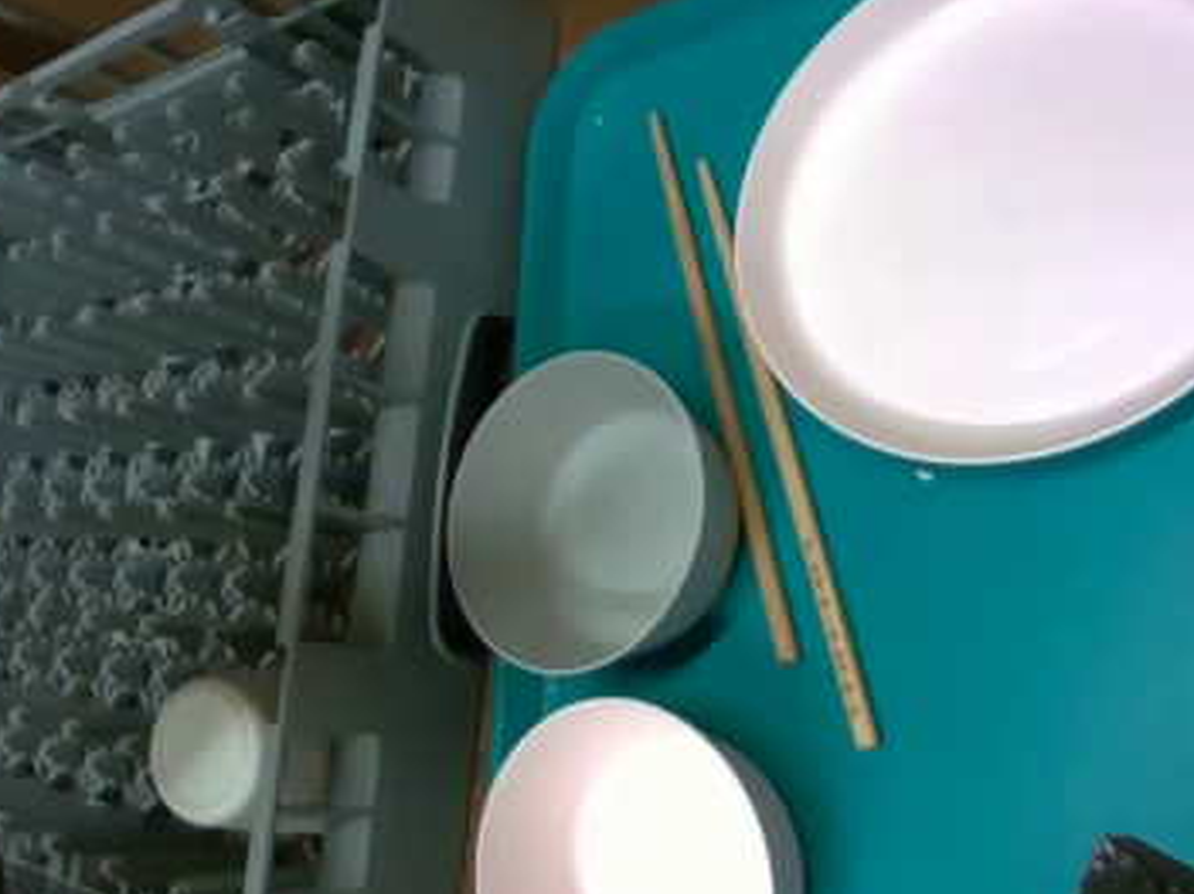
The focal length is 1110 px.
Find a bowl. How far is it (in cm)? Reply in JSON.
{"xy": [590, 494], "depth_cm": 46.0}
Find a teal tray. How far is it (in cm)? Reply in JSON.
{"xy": [1097, 708], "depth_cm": 32.7}
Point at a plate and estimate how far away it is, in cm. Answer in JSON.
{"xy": [1042, 171], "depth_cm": 36.4}
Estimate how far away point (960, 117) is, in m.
0.386
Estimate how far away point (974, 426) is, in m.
0.361
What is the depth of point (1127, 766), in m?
0.319
